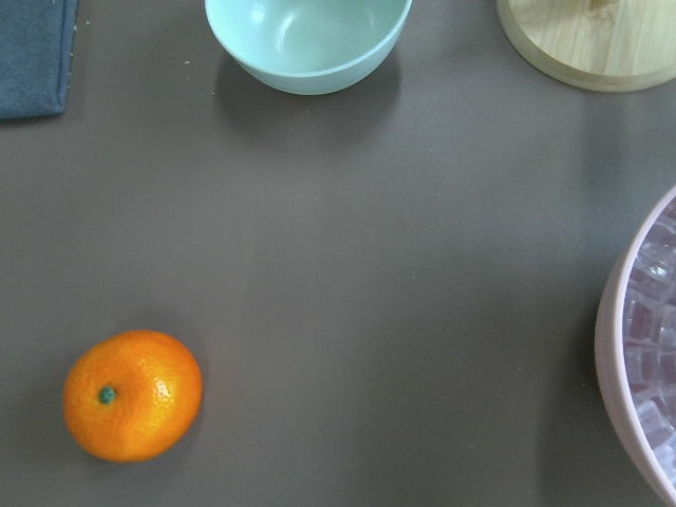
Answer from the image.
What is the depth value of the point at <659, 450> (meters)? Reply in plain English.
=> The distance between the lens and the point at <659, 450> is 0.219 m.
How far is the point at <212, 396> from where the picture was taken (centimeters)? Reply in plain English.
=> Seen from the camera, the point at <212, 396> lies at a depth of 30.8 cm.
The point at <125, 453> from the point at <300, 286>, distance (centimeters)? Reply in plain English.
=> Between the point at <125, 453> and the point at <300, 286>, the distance is 13.7 cm.
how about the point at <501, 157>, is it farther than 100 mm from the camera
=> yes
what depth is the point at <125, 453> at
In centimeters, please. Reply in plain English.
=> The camera sees the point at <125, 453> at a depth of 25.9 cm.
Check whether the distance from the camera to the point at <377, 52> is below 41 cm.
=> yes
